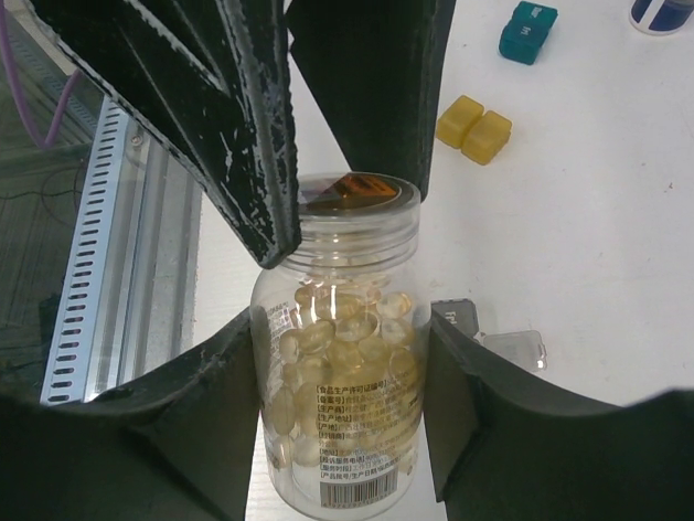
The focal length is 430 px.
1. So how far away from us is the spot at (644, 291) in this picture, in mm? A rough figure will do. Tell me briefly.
325 mm.
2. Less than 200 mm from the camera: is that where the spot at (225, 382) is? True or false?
true
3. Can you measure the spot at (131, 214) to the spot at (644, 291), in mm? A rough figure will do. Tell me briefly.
About 447 mm, straight-line.
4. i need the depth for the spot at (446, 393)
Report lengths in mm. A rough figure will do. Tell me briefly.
About 105 mm from the camera.
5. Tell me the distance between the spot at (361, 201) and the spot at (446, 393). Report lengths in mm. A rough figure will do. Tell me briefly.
Somewhere around 51 mm.
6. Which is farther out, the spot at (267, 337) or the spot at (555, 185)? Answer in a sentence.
That would be the spot at (555, 185).
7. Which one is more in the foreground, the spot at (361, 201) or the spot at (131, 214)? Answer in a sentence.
The spot at (361, 201) is the nearer one.
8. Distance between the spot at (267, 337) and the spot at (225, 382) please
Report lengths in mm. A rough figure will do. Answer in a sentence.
I get 21 mm.
